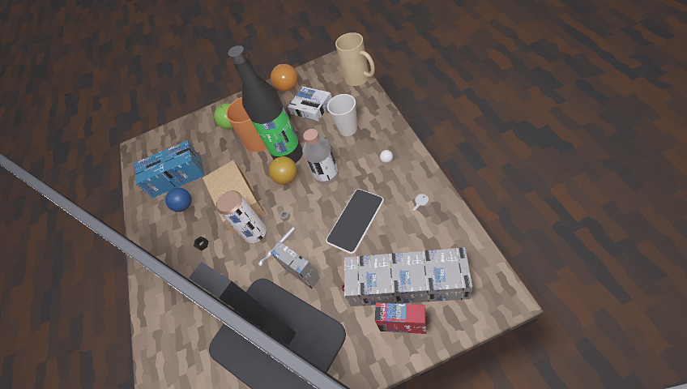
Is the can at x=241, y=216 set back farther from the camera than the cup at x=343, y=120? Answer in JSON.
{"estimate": false}

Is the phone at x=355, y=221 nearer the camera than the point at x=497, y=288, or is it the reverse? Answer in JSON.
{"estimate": "point at x=497, y=288"}

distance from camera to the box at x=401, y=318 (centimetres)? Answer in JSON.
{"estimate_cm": 61.6}

